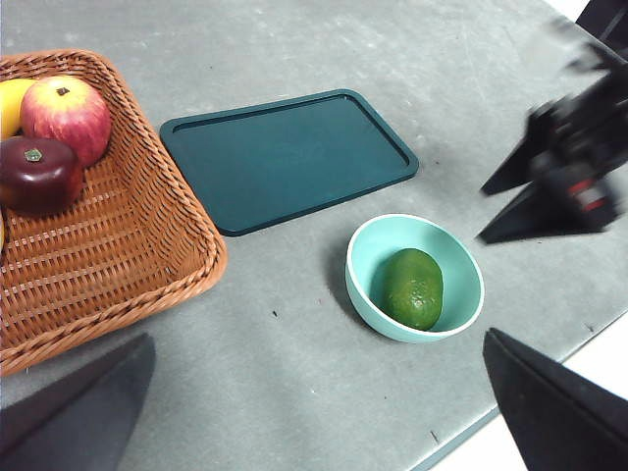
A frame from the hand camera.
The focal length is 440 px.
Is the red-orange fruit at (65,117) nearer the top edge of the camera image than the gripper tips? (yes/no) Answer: Yes.
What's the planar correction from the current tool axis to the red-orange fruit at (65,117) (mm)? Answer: Left by 207 mm, then up by 34 mm.
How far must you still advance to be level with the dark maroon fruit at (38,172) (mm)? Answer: About 220 mm.
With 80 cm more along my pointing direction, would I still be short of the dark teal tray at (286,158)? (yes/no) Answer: No.
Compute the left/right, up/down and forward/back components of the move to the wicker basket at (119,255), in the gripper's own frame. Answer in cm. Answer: Left by 16.7 cm, then down by 7.2 cm, then forward by 23.2 cm.
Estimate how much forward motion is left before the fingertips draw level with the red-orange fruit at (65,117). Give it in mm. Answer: About 266 mm.
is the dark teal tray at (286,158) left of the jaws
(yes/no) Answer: Yes.
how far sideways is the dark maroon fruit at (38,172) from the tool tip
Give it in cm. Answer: Left by 20.9 cm.
